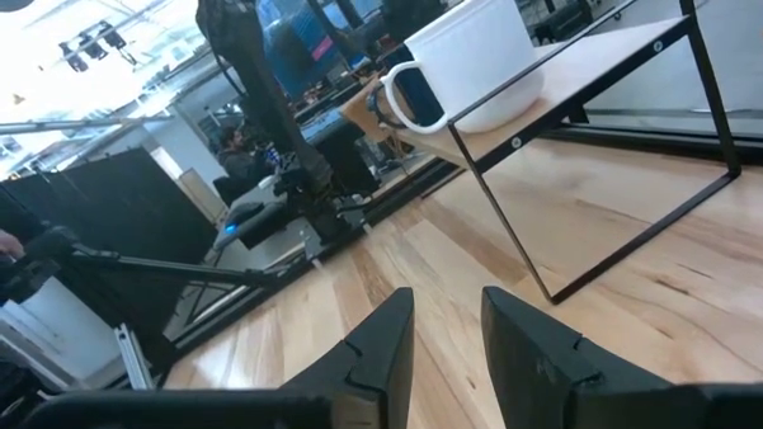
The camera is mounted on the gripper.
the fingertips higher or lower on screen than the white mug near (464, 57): lower
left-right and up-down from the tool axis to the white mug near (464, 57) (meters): 0.030 right, then 0.067 up
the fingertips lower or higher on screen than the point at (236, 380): higher
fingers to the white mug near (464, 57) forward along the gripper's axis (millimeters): 225
